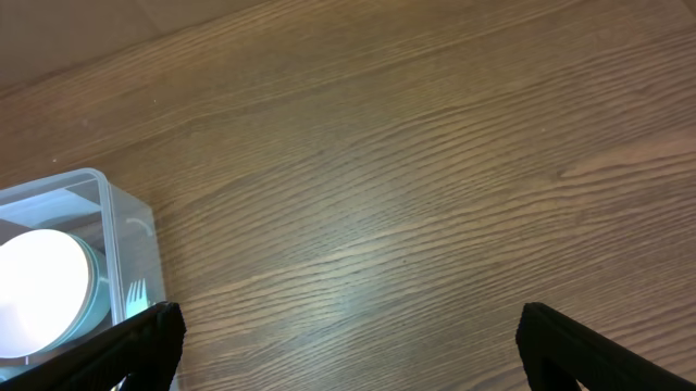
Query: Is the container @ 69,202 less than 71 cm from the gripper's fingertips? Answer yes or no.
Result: yes
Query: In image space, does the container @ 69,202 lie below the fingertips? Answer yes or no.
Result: no
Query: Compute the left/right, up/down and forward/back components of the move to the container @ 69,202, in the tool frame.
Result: left 29.4 cm / down 9.1 cm / forward 25.9 cm
